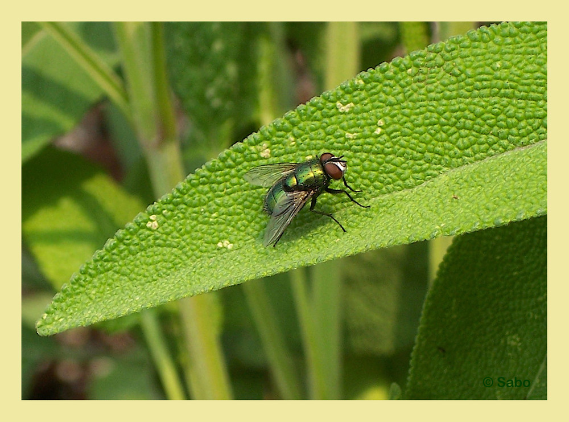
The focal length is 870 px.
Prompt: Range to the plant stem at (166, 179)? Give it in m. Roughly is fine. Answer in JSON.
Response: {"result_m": 0.10}

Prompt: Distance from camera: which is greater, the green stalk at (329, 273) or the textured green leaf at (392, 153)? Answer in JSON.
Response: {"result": "green stalk"}

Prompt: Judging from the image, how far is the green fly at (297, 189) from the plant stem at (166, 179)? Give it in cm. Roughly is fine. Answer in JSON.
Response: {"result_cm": 2}

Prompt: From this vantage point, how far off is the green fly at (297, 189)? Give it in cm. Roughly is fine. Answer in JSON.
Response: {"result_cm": 9}

